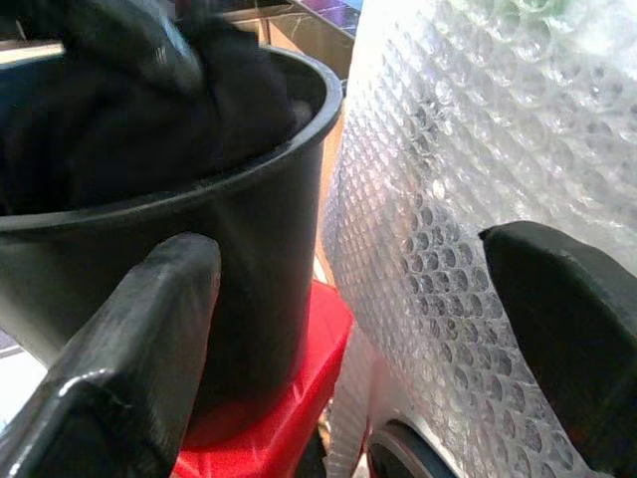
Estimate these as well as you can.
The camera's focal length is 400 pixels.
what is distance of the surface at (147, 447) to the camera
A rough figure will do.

approx. 6 cm

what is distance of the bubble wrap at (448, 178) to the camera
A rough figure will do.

approx. 14 cm

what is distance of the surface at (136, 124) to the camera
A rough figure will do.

approx. 17 cm

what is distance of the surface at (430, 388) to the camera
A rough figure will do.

approx. 18 cm

